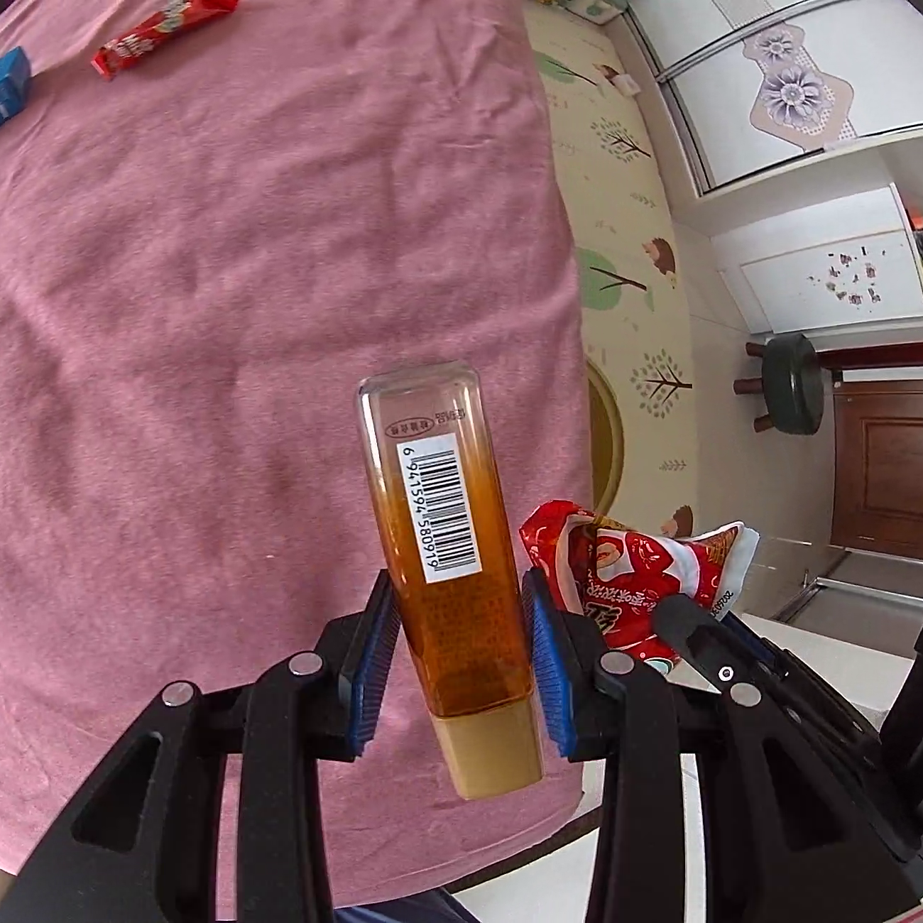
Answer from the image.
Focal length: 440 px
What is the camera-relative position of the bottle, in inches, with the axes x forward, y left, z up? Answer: 3.7, 0.2, 0.0
